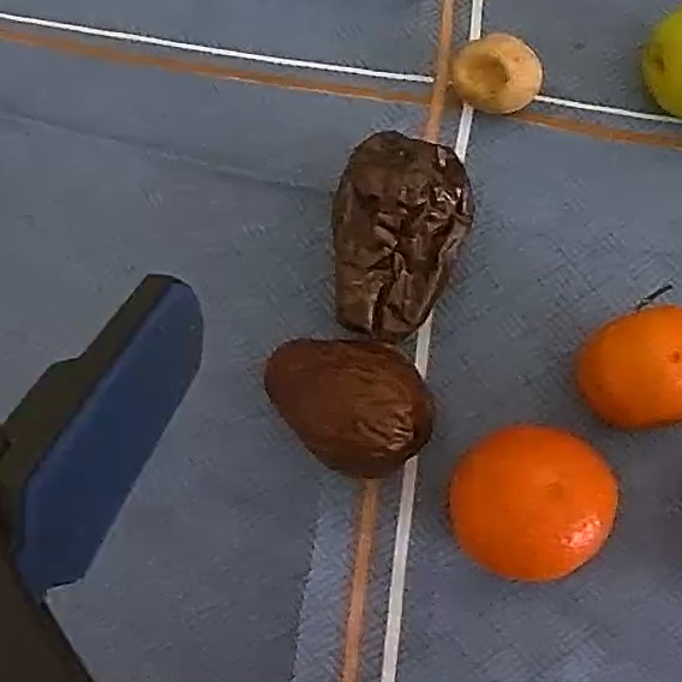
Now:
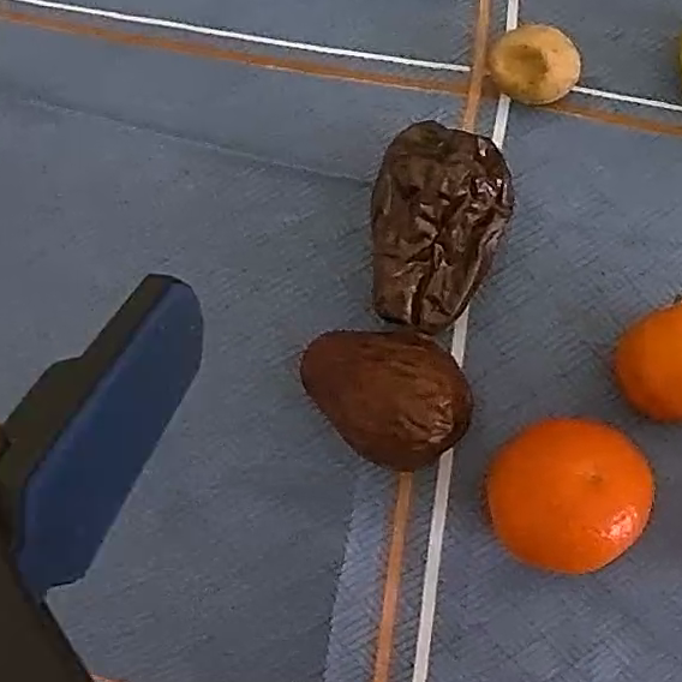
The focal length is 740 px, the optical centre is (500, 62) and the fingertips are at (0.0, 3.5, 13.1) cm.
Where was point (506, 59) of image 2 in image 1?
[467, 69]
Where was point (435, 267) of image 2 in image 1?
[395, 276]
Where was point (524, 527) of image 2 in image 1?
[485, 535]
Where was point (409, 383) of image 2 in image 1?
[368, 390]
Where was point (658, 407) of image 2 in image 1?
[621, 414]
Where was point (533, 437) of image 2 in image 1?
[495, 445]
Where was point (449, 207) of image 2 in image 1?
[408, 216]
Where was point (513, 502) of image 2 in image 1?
[475, 510]
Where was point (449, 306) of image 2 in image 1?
[410, 315]
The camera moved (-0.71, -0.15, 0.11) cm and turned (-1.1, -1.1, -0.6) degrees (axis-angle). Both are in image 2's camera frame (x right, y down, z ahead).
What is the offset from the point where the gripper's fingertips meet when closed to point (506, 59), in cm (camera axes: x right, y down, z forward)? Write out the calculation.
Same point in image 1: (467, 69)
Lens distortion: small
Without the rotation = (467, 69) rotated by (1.1, 1.1, 0.6) degrees = (481, 55)
Disparity in x = 481 - 506 = -25 px
Pixels from centre = 481 - 500 = -19 px
Depth = (focal length * move right - pixels from centre * move ahead) / disparity = (740 * (-0.71) - (-19) * 0.11) / (-25) = (-525.4 - (-2.09)) / (-25) = -523.31 / (-25) = 20.9 cm
Right of the camera = (x - centre x) * depth / focal length = (506 - 500) * 20.9 / 740 = 0.2 cm
Down from the camera = (y - centre y) * depth / focal length = (59 - 62) * 20.9 / 740 = -0.1 cm
From the fingertips = (right, down, depth) - fingertips = (0.2, -0.1, 20.9) - (0.0, 3.5, 13.1) = (0.2, -3.6, 7.8) cm
If I closed now, would that point be between the fingertips? no
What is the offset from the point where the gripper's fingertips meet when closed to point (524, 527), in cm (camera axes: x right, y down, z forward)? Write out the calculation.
Same point in image 1: (485, 535)
Lens distortion: too large to triangulate
Depth by eye ~ 14.2 cm
Right of the camera ~ 0.5 cm
Down from the camera ~ 10.4 cm
From the fingertips = (right, down, depth) - fingertips = (0.5, 10.4, 14.2) - (0.0, 3.5, 13.1) = (0.5, 6.9, 1.1) cm
If I closed now, would that point be between the fingertips? no
